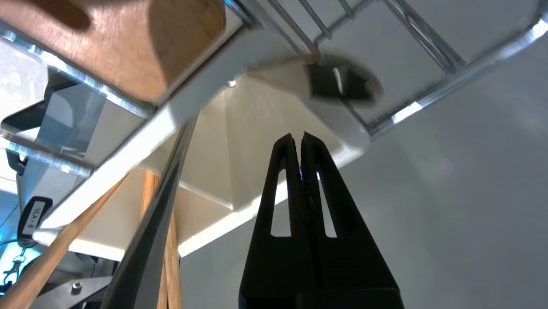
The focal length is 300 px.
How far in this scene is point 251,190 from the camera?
165 millimetres

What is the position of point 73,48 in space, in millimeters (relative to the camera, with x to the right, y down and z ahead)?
(-64, -33, 94)

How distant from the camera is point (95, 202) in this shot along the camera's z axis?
0.151 meters

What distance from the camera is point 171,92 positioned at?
11.0 cm

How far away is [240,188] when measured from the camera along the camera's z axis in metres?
0.170

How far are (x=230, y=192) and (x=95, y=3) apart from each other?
0.361ft

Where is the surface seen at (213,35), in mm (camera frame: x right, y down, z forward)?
(-20, -39, 98)

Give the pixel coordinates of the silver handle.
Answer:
(159,221)

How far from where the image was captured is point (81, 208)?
0.488 ft

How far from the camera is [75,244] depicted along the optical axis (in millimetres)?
165

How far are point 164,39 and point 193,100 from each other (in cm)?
2.3

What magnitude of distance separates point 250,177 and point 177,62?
8.5 cm

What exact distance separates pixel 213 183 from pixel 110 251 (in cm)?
7.8

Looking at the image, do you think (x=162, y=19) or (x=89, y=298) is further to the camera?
(x=89, y=298)

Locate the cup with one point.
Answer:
[252,129]

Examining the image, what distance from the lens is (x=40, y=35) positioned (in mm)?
90

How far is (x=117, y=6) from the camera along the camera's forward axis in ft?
0.291

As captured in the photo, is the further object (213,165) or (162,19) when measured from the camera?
(213,165)

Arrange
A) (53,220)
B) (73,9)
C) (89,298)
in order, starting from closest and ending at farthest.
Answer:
1. (73,9)
2. (53,220)
3. (89,298)
